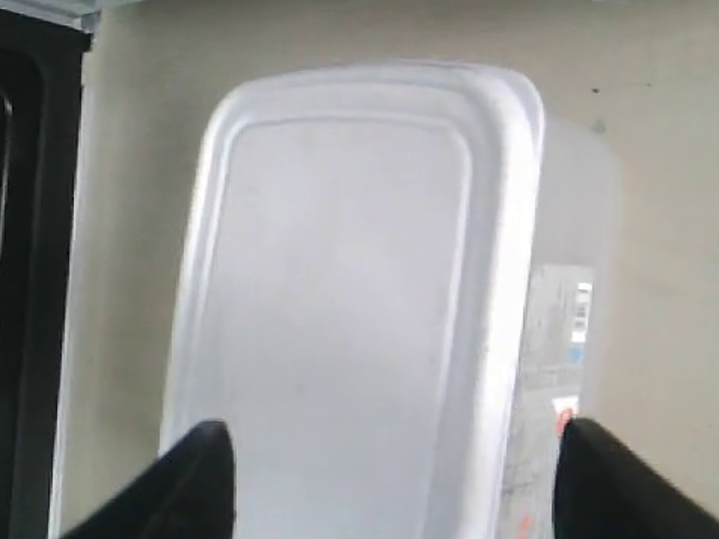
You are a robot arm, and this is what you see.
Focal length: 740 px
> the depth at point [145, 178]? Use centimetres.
42.2
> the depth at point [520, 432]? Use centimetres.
18.8
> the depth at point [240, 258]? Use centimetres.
24.2
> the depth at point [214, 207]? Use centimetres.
25.4
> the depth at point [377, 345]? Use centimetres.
19.7
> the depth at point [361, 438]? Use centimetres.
19.8
